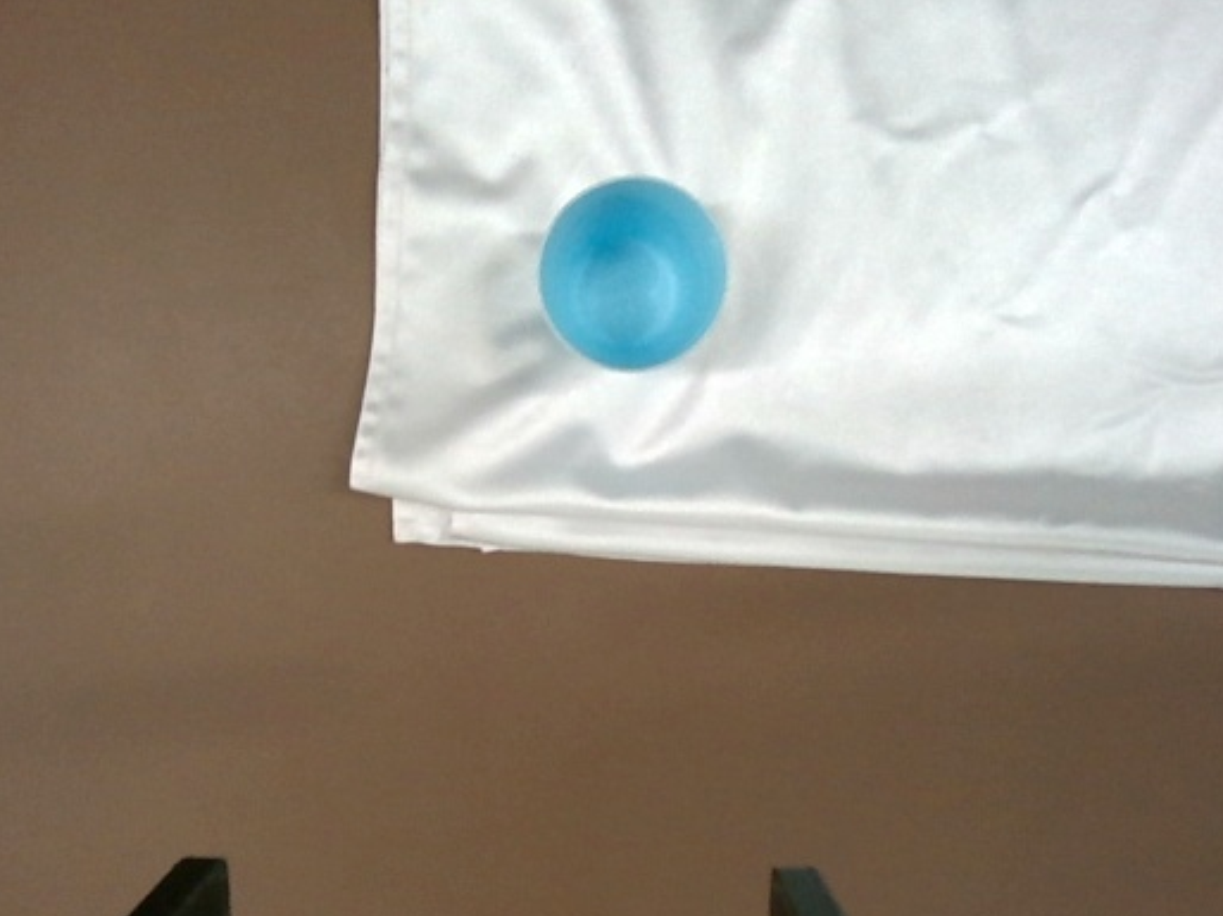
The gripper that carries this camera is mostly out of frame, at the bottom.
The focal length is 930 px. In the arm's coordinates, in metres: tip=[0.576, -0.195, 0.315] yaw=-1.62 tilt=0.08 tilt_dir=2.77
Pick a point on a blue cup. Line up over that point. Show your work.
Blue cup: at (634, 258)
Spot straight below the gripper: (555, 579)
Error right in the picture ≈ 0.037 m
Error up in the picture ≈ 0.149 m
Picture right, in the arm's axes = (cos(yaw), sin(yaw)) = (cos(-1.62), sin(-1.62)) = (-0.049, -0.999)
Picture up, in the arm's axes = (-sin(yaw), cos(yaw)) = (0.999, -0.049)
Move = error right · picture right + error up · picture up = 0.037 · (-0.049, -0.999) + 0.149 · (0.999, -0.049) = (0.147, -0.044) m
New position = tip + move = (0.576, -0.195) + (0.147, -0.044) = (0.723, -0.239) m
Length of the move = √(0.147² + (-0.044)²) = 0.153 m
Lined up to begin with (within 0.02 m)? 0.153 ≥ 0.02, so no
